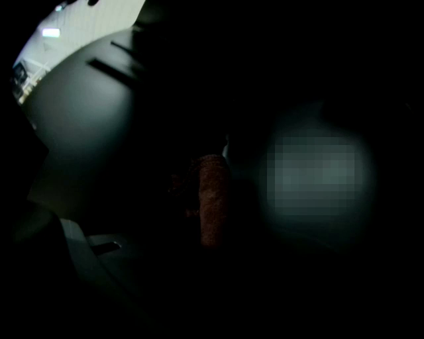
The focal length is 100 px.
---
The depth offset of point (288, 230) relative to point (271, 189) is -25 mm.
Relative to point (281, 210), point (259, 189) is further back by 24 mm.
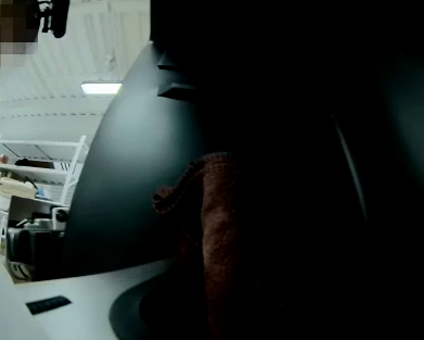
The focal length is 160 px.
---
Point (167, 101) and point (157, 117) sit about 25 mm from each other.
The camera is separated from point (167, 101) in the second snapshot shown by 180 mm.
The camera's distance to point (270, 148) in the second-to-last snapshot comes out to 103 mm.
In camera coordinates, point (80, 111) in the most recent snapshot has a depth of 2644 mm.
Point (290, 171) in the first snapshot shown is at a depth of 81 mm.
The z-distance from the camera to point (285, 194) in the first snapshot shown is 79 mm.
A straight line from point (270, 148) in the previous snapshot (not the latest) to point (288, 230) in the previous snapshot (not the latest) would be 84 mm long.
